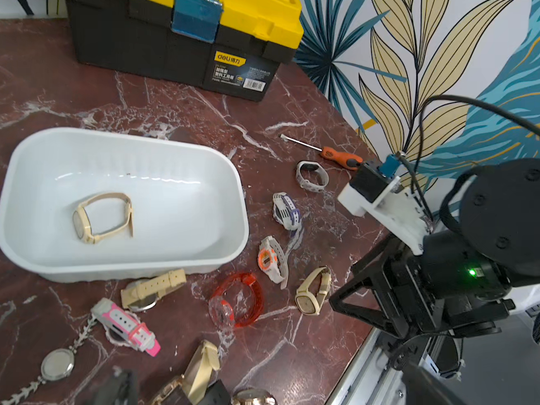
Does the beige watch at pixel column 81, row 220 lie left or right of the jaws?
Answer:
Left.
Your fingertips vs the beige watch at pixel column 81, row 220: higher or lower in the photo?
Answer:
Lower.
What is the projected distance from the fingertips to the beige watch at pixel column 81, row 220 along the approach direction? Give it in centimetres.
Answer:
21.3cm.
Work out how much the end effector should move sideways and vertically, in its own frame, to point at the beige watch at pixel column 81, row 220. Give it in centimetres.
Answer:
Left by 20.8cm, then down by 5.0cm.
